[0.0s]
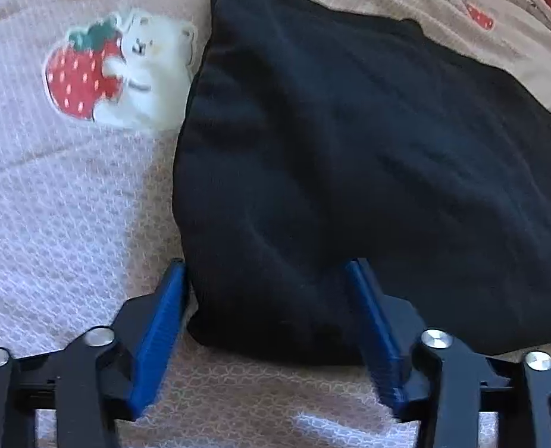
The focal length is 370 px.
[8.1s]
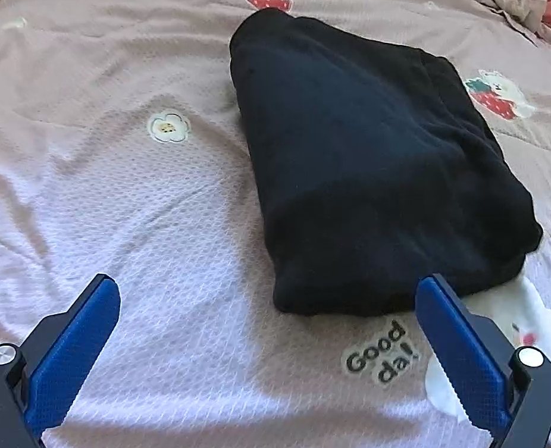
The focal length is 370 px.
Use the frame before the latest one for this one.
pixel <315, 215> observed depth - 0.142 metres
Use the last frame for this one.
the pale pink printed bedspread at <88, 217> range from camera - 0.221 metres
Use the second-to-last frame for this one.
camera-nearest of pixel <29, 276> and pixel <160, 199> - Pixel <29, 276>
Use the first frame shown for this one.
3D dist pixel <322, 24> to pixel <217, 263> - 0.153 metres
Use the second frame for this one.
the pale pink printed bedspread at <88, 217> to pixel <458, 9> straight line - 0.597 metres
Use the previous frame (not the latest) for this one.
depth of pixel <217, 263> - 0.121 metres
